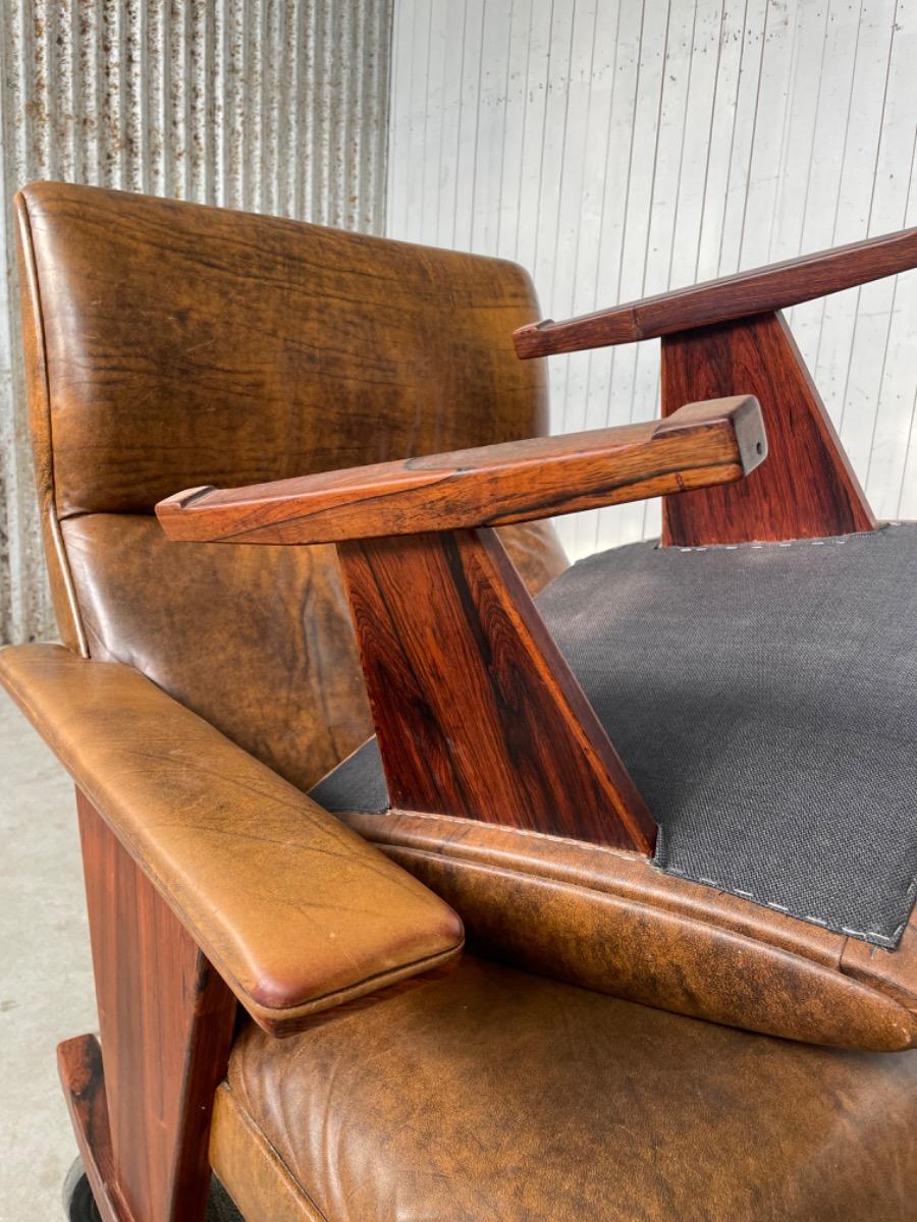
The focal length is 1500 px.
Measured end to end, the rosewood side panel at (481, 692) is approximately 0.29 m.
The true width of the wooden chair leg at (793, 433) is 0.18 m.
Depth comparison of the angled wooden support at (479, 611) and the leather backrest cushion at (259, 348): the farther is the leather backrest cushion.
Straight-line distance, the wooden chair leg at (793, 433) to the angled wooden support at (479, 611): 0.62 m.
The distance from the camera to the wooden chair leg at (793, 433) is 1.52 m.
